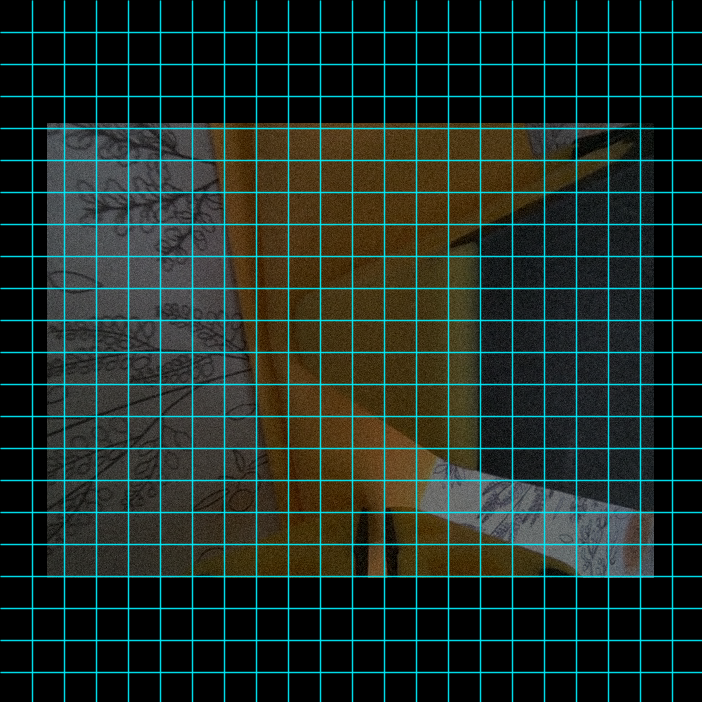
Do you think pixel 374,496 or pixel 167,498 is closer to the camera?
Pixel 167,498

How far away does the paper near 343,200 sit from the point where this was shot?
8.8 cm

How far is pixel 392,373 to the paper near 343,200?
3.9 cm

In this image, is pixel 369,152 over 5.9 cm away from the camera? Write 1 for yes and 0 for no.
1

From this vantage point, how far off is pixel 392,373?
6.9 cm

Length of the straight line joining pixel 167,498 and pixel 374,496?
4.7 cm

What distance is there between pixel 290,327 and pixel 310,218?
2.2 cm

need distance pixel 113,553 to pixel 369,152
8.8 cm

